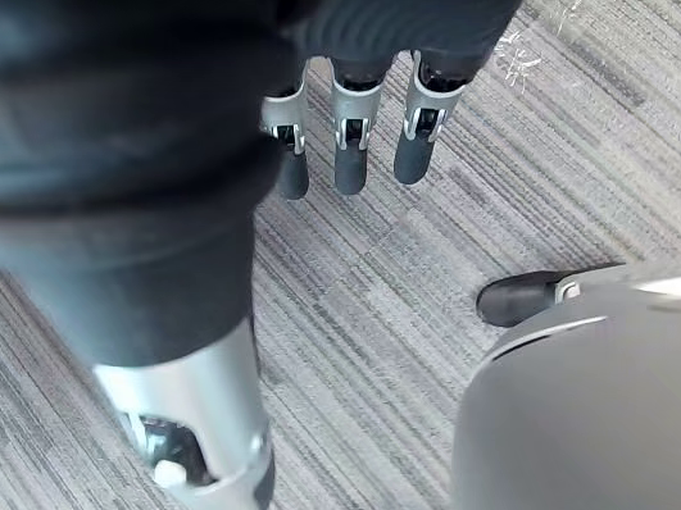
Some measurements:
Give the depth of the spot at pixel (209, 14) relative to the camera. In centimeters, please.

4.7

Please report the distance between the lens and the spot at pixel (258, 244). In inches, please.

23.8

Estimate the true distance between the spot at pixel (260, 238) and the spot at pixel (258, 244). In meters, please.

0.009

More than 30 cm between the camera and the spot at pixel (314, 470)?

yes

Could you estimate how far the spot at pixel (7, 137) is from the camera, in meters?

0.037

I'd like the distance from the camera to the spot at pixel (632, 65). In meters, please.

0.517

